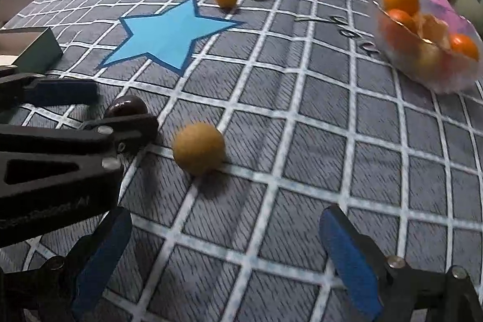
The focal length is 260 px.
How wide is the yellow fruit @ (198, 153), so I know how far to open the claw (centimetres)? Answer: 2.7 cm.
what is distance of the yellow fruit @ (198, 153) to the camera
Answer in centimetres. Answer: 12.1 cm.
